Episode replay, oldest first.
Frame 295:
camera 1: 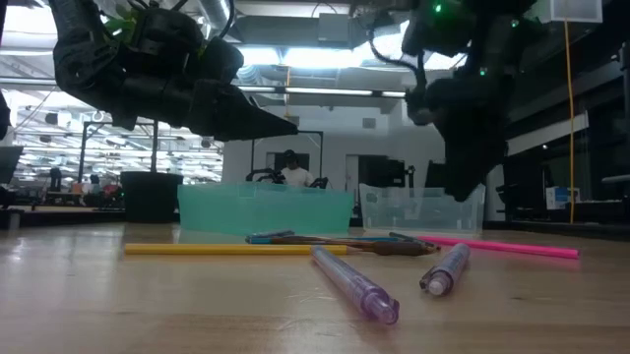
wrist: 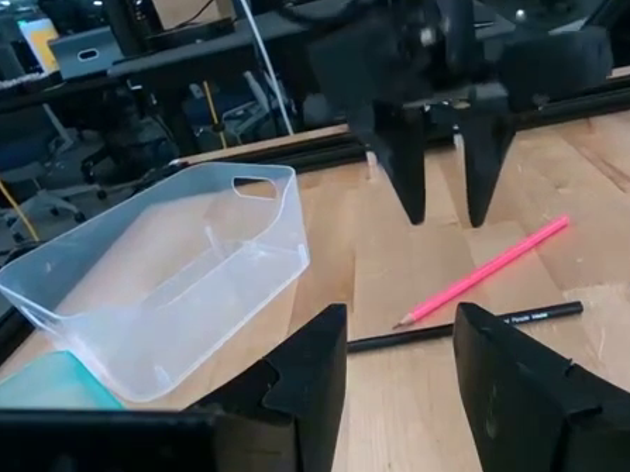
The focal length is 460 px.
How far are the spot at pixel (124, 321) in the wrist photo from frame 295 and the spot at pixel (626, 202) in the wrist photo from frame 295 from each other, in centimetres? ~38.0 cm.
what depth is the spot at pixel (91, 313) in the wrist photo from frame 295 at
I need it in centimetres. ~26.4 cm.
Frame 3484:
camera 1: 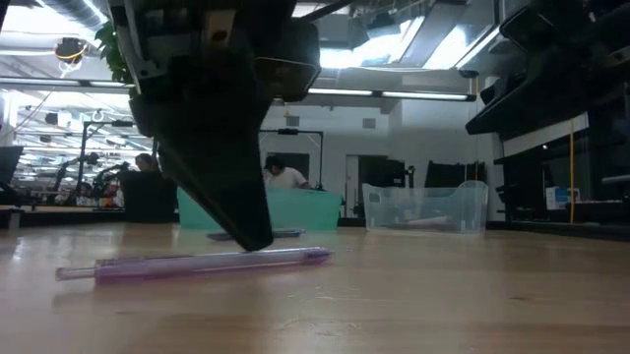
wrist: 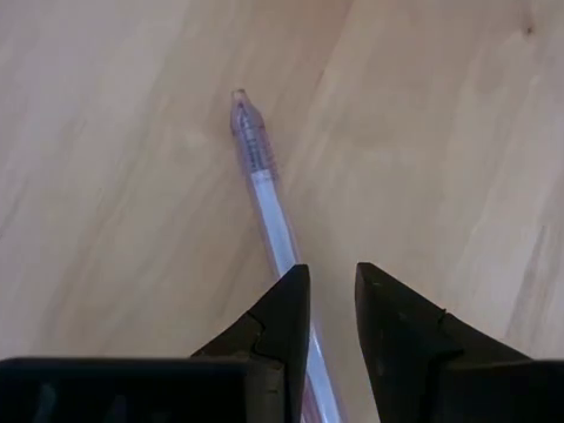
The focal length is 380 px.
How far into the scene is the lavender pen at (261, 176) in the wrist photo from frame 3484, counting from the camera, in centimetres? ~11.4 cm.
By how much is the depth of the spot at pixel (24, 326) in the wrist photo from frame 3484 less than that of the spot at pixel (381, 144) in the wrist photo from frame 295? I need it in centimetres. 19.3 cm.
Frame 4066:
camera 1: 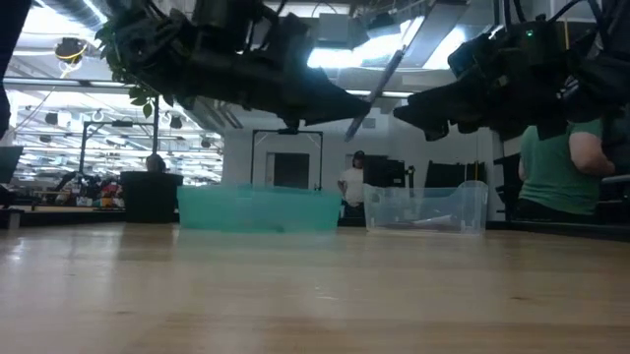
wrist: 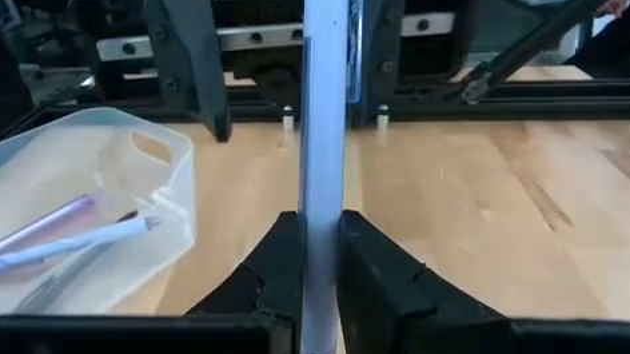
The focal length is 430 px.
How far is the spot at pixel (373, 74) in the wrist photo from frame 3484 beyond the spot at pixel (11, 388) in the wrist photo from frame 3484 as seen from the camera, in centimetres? ~8.9 cm.
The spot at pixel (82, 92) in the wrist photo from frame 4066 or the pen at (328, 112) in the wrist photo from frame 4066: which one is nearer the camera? The pen at (328, 112) in the wrist photo from frame 4066.
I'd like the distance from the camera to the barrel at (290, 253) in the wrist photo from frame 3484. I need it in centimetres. ~11.4 cm.
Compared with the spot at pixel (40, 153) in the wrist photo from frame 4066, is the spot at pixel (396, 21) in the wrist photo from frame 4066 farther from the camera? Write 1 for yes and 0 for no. 0
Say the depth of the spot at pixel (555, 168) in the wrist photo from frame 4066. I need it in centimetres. ~41.7 cm.
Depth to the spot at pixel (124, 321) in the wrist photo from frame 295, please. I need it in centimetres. ~27.4 cm.
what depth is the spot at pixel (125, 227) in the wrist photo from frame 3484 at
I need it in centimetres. ~10.9 cm.
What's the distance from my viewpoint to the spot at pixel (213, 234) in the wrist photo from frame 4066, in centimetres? ~34.4 cm.
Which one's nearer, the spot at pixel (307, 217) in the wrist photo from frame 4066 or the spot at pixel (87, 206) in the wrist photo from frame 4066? The spot at pixel (307, 217) in the wrist photo from frame 4066.
